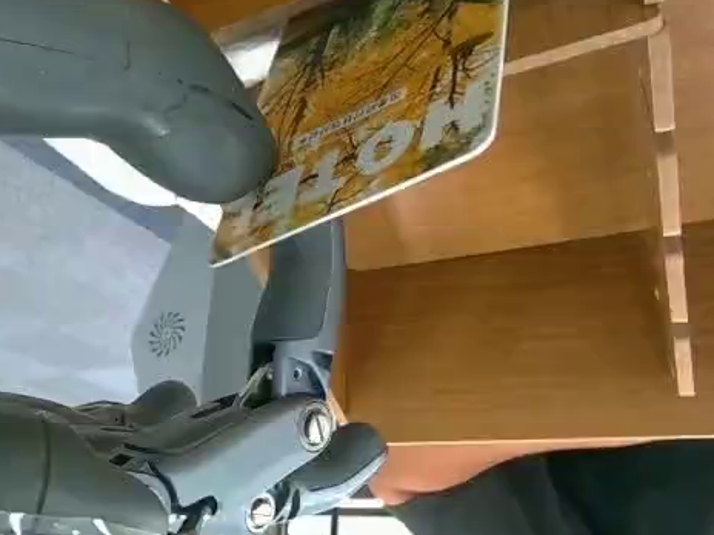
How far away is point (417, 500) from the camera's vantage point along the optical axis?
61.0 centimetres

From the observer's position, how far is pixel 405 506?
614mm

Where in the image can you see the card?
(380, 91)

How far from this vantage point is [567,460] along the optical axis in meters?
0.601

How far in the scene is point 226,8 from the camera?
134 mm
